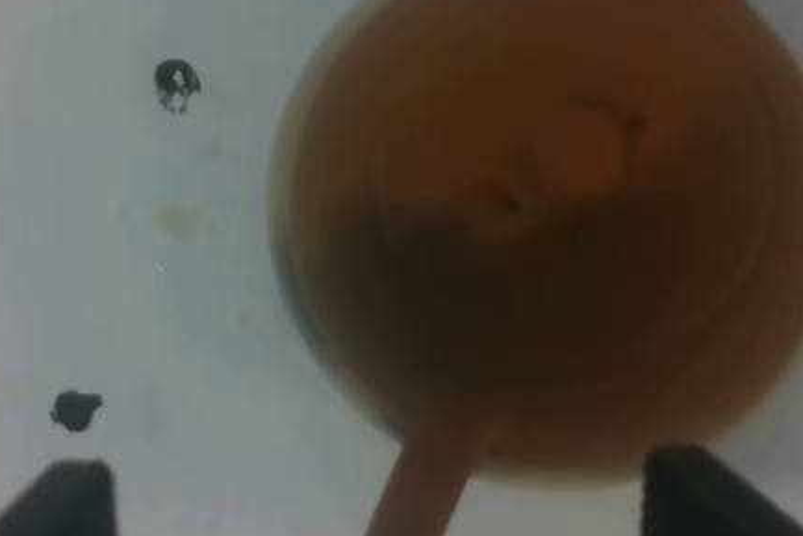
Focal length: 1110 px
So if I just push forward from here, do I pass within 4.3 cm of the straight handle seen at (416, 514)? Yes
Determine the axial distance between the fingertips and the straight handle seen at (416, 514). Around 3.9 cm to go.
